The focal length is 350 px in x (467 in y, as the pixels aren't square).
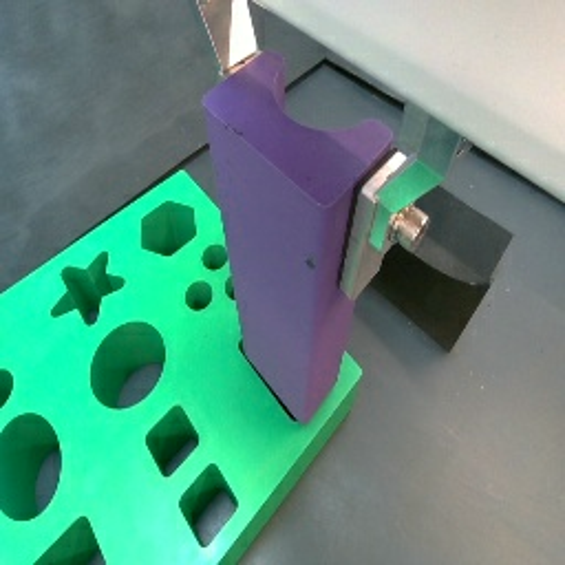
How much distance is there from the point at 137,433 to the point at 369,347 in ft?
0.642

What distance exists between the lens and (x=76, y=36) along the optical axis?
13.91 inches

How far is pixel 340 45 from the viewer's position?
3.04 inches

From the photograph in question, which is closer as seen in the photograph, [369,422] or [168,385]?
[168,385]

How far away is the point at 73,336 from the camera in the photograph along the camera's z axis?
10.04 inches

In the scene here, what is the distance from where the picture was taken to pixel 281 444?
21.9 cm

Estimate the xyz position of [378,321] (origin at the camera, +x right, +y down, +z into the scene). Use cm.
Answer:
(9.5, 2.5, 32.1)

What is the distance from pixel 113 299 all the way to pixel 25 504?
118mm

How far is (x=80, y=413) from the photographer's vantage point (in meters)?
0.228

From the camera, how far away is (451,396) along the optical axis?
0.943 feet

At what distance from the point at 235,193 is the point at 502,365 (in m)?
0.280

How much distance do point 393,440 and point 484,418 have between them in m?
0.078

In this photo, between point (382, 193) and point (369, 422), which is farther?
point (369, 422)

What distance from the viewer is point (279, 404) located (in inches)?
9.11

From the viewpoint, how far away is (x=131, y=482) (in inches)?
8.19

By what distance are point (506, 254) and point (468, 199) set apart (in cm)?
6.7

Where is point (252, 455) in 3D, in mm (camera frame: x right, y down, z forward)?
(-15, 80, 216)

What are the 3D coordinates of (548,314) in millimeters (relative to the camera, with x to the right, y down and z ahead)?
(259, 21, 325)

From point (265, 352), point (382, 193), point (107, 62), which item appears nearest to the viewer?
point (382, 193)

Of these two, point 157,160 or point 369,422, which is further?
point 157,160

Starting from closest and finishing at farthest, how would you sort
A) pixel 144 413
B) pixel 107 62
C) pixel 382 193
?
pixel 382 193 → pixel 144 413 → pixel 107 62

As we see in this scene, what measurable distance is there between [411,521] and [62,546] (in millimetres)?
226

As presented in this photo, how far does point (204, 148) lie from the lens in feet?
1.437
